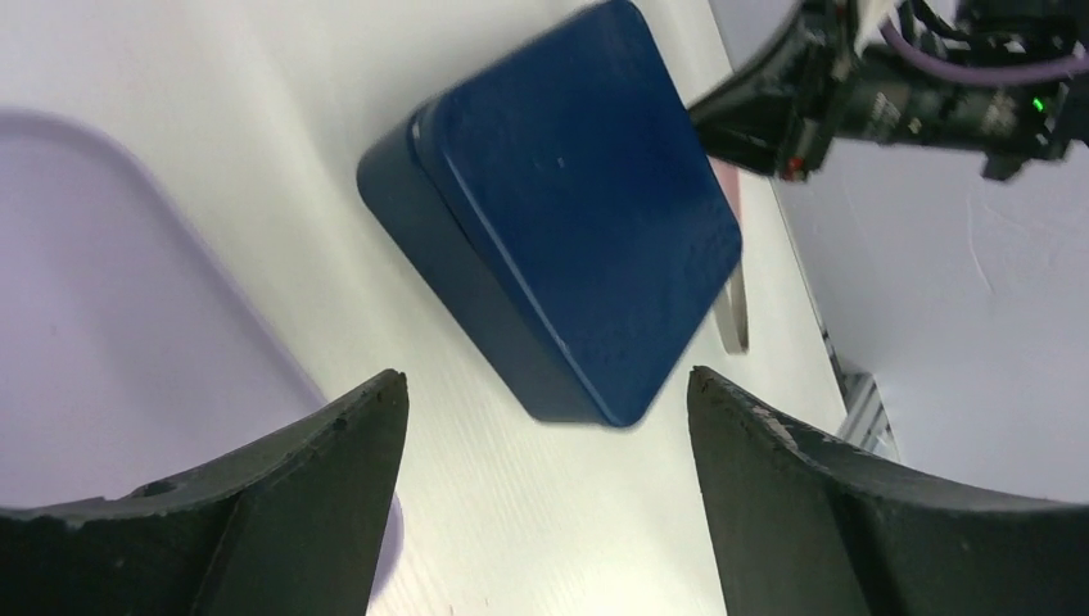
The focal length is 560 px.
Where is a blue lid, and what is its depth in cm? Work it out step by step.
Location: (565, 159)
Edge pixels: (511, 55), (685, 345)
Span in the image = sqrt((685 - 511)^2 + (345 - 55)^2) = 338 px
Real span ≈ 18.0 cm
Distance = focal length * real span / span in the image = 560 * 18.0 / 338 = 29.8 cm
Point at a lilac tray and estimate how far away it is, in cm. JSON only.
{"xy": [153, 379], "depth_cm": 20.3}
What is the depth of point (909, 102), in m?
0.308
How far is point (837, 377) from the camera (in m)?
0.640
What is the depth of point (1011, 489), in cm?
62.7
